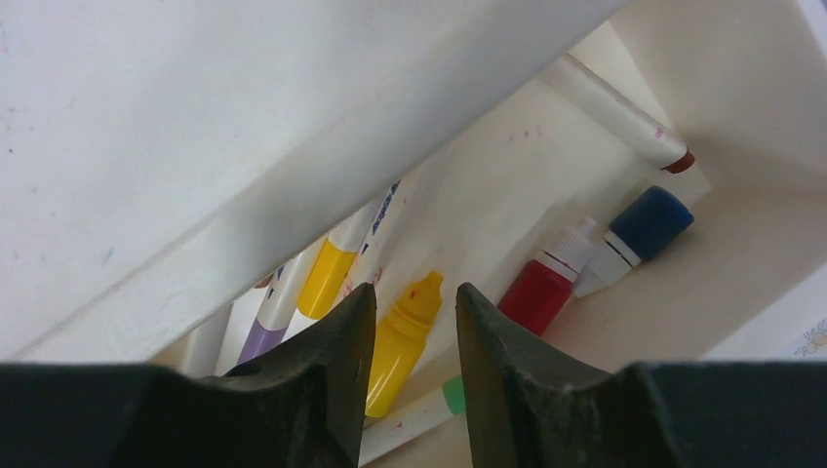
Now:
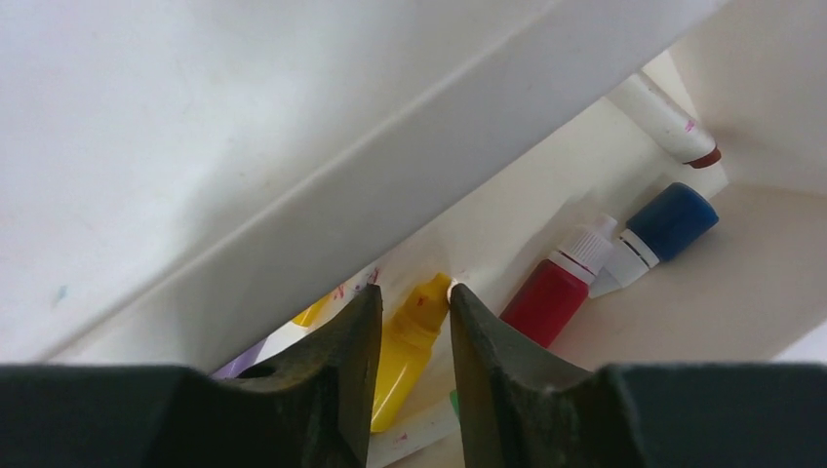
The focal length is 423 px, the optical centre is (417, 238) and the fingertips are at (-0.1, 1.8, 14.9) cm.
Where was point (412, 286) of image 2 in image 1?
[407, 282]
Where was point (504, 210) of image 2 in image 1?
[492, 214]
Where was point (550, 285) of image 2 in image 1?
[537, 283]
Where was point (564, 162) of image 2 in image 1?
[546, 169]
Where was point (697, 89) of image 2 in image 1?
[667, 100]
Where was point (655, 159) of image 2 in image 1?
[633, 165]
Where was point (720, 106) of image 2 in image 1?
[688, 115]
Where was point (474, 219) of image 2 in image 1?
[464, 222]
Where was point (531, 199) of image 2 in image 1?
[517, 204]
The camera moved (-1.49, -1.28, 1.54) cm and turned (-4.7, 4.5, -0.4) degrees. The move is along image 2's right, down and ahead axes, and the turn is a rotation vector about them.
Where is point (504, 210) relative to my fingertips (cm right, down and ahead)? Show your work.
Same point in image 1: (492, 214)
Lens distortion: small
With the camera's turn undone = (492, 214) rotated by (4.7, -4.5, 0.4) degrees = (459, 180)
Shift in x = 459 − 504 = -45 px
Pixels from centre = 459 − 417 = 42 px
Depth = (focal length × move right − pixels from centre × move ahead) ÷ shift = (423 × (-1.49) − 42 × 1.54) ÷ (-45) = (-630.27 − 64.68) ÷ (-45) = -694.95 ÷ (-45) = 15.4 cm
Right of the camera = (x − centre x) × depth ÷ focal length = (504 − 417) × 15.4 ÷ 423 = 3.2 cm
Down from the camera = (y − centre y) × depth ÷ focal length = (210 − 238) × 15.4 ÷ 423 = -1.0 cm
From the fingertips = (right, down, depth) − fingertips = (3.2, -1.0, 15.4) − (-0.1, 1.8, 14.9) = (3.3, -2.8, 0.5) cm
Would the fingertips close on that exact spot? no
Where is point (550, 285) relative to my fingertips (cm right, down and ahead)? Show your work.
Same point in image 1: (537, 283)
Lens distortion: small
With the camera's turn undone = (537, 283) rotated by (4.7, -4.5, 0.4) degrees = (501, 248)
Shift in x = 501 − 550 = -49 px
Pixels from centre = 501 − 417 = 84 px
Depth = (focal length × move right − pixels from centre × move ahead) ÷ shift = (423 × (-1.49) − 84 × 1.54) ÷ (-49) = (-630.27 − 129.36) ÷ (-49) = -759.63 ÷ (-49) = 15.5 cm
Right of the camera = (x − centre x) × depth ÷ focal length = (550 − 417) × 15.5 ÷ 423 = 4.9 cm
Down from the camera = (y − centre y) × depth ÷ focal length = (285 − 238) × 15.5 ÷ 423 = 1.7 cm
From the fingertips = (right, down, depth) − fingertips = (4.9, 1.7, 15.5) − (-0.1, 1.8, 14.9) = (5.0, -0.1, 0.6) cm
Would the fingertips close on that exact spot? maybe
